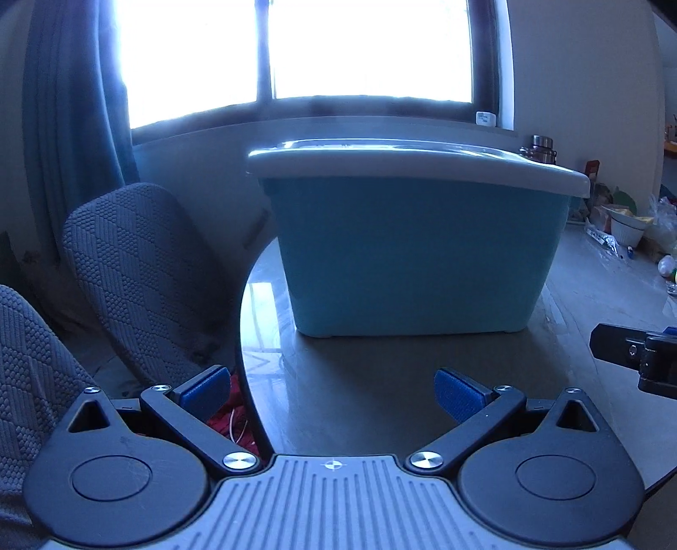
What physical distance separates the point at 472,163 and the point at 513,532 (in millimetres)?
218

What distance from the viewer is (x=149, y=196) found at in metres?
0.683

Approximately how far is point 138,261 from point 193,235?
212 mm

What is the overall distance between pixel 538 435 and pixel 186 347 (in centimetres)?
74.3

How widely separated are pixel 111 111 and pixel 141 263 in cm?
47.6

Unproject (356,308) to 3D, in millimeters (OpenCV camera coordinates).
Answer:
(19, 14, 270)

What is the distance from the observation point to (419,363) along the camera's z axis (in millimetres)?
246

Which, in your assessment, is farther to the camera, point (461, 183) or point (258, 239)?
point (258, 239)

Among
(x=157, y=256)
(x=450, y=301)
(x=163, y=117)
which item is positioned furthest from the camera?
(x=163, y=117)

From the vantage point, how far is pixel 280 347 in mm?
273

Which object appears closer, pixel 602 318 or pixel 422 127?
pixel 602 318

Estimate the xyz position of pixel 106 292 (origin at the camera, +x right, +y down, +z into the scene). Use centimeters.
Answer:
(-44.7, 0.2, 51.0)

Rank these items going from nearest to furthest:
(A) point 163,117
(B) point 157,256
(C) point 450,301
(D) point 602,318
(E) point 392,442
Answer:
1. (E) point 392,442
2. (C) point 450,301
3. (D) point 602,318
4. (B) point 157,256
5. (A) point 163,117

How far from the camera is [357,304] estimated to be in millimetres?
268

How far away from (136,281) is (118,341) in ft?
0.484

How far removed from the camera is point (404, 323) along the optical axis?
27.5cm

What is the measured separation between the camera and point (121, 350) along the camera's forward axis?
50.6 centimetres

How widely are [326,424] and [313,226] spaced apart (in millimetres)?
141

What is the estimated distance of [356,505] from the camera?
4.8 centimetres

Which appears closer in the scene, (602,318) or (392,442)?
(392,442)

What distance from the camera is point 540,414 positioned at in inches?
3.15

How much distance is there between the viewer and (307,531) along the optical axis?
4.1cm

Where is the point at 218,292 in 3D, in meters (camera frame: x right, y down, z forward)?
(-0.326, 0.001, 0.859)
